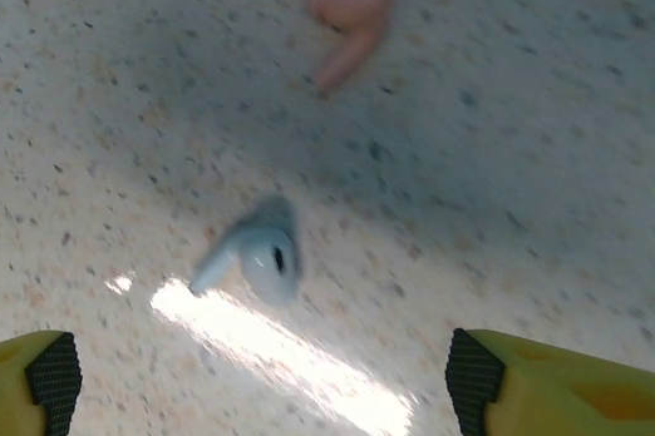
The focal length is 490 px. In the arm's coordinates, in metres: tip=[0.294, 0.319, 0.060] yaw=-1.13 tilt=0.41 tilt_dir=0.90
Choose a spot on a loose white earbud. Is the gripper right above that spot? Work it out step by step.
Loose white earbud: pixel (260, 254)
Spot straight below the gripper: (289, 288)
Error right in the picture ≈ -0.007 m
Error up in the picture ≈ 0.011 m
Picture right, in the arm's axes = (cos(yaw), sin(yaw)) = (cos(-1.13), sin(-1.13)) = (0.427, -0.904)
Picture up, in the arm's axes = (-sin(yaw), cos(yaw)) = (0.904, 0.427)
Move = error right · picture right + error up · picture up = -0.007 · (0.427, -0.904) + 0.011 · (0.904, 0.427) = (0.007, 0.011) m
New position = tip + move = (0.294, 0.319) + (0.007, 0.011) = (0.301, 0.330) m
Distance to move = √(0.007² + 0.011²) = 0.013 m
Lined up (within 0.02 m)? 0.013 < 0.02, so yes
